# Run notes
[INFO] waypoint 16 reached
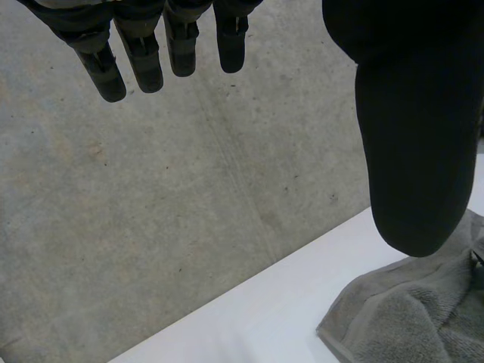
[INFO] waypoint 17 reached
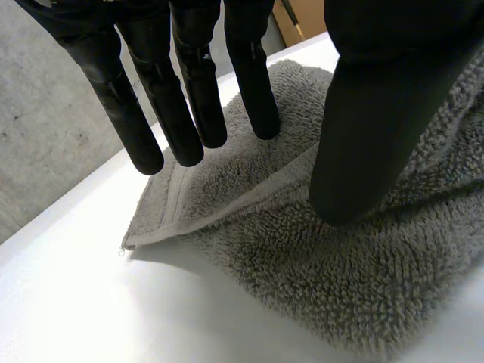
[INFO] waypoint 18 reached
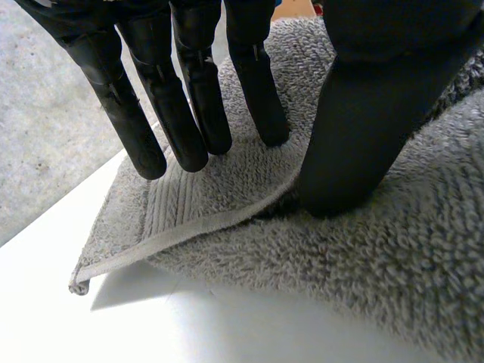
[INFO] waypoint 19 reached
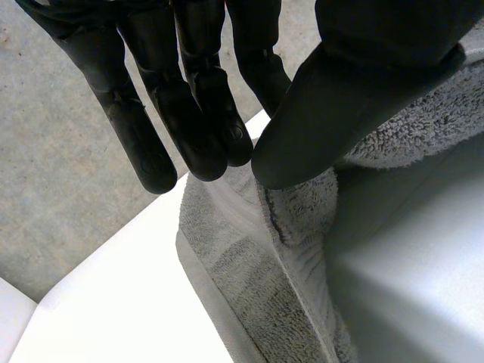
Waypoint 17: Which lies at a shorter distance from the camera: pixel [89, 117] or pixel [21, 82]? Pixel [21, 82]
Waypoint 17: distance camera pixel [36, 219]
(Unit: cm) 55.7 centimeters
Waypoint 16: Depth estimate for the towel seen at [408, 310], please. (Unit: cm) 33.9 centimeters
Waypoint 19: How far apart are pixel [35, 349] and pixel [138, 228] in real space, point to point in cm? 23.2 centimeters
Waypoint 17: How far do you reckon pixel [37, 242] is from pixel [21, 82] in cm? 35.2 centimeters
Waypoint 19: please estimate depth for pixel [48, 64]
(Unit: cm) 56.6 centimeters
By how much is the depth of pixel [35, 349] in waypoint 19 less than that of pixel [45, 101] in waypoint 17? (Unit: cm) 19.5 centimeters
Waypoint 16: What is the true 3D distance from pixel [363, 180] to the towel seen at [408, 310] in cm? 50.9 centimeters
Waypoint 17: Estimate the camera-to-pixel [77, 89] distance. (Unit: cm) 66.0 centimeters
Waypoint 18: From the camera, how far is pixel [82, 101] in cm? 68.3 centimeters
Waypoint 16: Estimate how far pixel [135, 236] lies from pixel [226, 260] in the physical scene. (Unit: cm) 21.0 centimeters
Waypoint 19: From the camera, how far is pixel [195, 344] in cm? 22.4 centimeters
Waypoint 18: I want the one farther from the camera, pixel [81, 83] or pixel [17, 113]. Pixel [81, 83]
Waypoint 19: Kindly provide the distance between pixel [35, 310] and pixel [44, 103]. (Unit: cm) 40.4 centimeters
